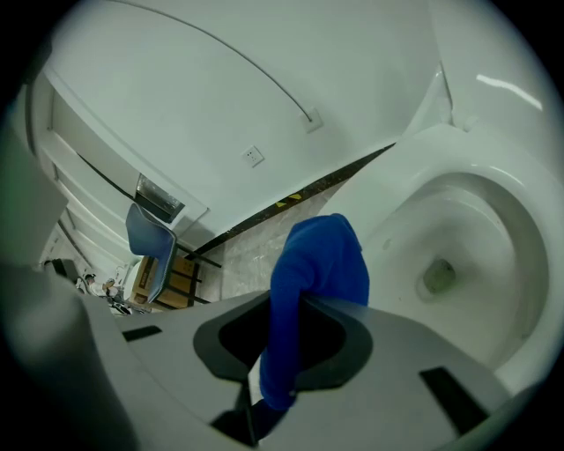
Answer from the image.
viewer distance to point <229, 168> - 27.0 inches.
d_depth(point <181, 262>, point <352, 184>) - 36.2 inches.
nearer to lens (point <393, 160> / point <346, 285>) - Point <346, 285>.
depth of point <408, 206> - 7.5 inches.
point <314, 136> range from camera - 22.6 inches.
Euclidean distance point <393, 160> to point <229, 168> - 29.7 inches.
